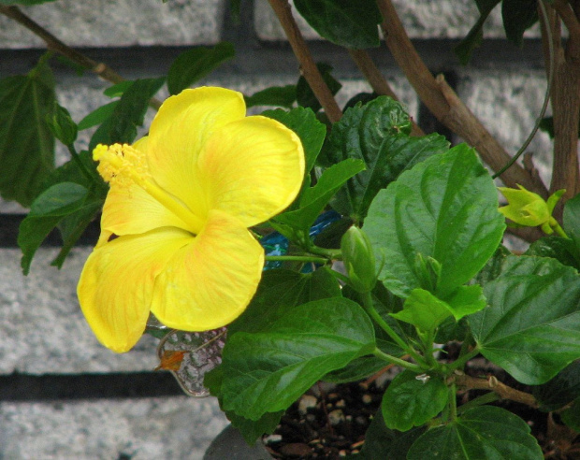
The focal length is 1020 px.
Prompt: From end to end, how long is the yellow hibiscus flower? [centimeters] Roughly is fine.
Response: 13 cm

